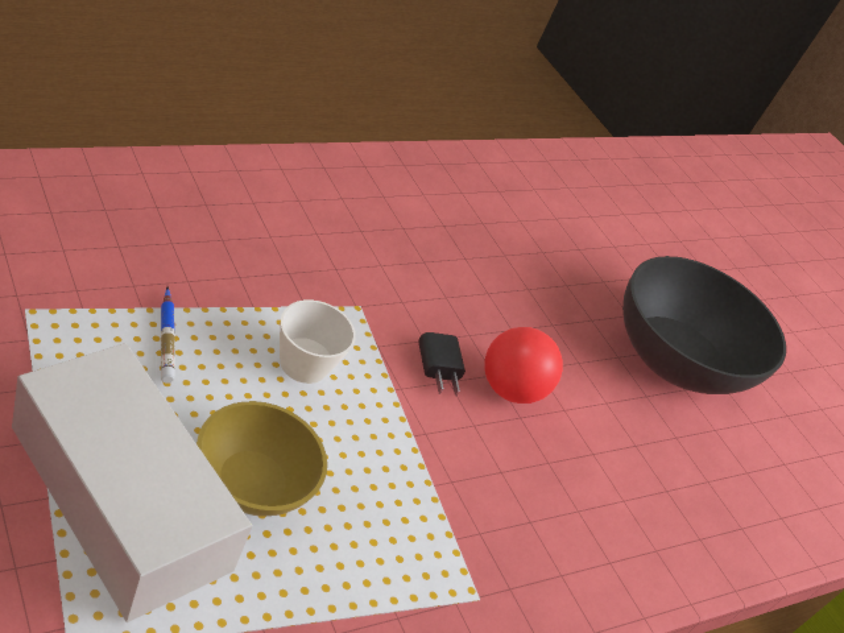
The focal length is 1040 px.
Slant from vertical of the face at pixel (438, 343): 89 degrees
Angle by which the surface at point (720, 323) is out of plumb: 39 degrees
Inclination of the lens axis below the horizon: 40 degrees
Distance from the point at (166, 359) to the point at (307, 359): 0.095 m
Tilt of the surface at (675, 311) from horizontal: 43 degrees
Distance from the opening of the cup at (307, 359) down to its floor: 0.030 m
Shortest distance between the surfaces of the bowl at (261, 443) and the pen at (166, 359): 0.053 m
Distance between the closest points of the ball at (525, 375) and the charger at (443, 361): 0.014 m
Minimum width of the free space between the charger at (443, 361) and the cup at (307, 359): 0.069 m
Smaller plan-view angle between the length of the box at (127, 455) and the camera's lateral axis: 50 degrees
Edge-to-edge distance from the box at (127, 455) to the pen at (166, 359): 0.032 m
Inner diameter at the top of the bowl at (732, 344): 0.129 m
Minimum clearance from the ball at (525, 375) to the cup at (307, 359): 0.106 m
